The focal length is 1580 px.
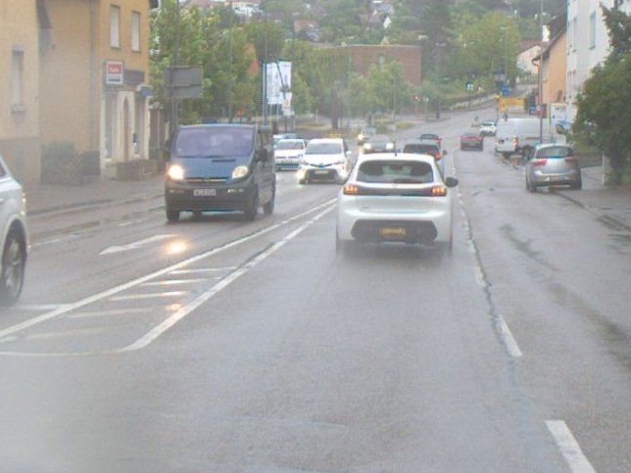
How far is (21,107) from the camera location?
4492 centimetres

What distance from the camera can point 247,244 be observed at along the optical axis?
85.5ft

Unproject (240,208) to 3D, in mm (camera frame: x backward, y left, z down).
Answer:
(-32844, 1544, -570)

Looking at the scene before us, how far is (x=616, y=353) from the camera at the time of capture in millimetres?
12870

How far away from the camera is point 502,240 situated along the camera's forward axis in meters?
28.2

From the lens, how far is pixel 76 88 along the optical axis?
180 feet

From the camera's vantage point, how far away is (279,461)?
322 inches

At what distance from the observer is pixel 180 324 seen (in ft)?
47.0

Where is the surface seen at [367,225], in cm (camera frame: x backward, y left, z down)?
(-2177, -72, -14)

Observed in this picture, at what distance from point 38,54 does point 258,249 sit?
23076 mm

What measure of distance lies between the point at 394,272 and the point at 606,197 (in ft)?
93.0

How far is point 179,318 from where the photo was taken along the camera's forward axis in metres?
14.8

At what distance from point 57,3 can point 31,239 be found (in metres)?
39.5

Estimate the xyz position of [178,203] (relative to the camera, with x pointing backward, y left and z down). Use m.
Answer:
(-32.75, 2.80, -0.67)

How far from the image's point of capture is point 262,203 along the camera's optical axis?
1304 inches

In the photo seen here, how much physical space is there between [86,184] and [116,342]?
3986 centimetres
